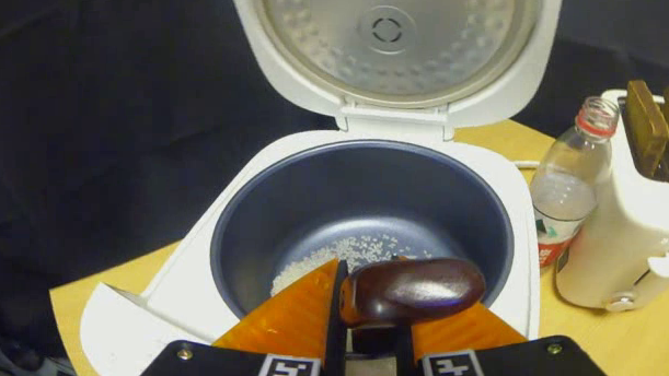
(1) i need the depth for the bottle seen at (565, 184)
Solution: 8.9 inches
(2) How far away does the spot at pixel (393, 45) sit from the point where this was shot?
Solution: 8.9 inches
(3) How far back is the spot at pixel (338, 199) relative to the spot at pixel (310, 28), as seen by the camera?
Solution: 2.6 inches
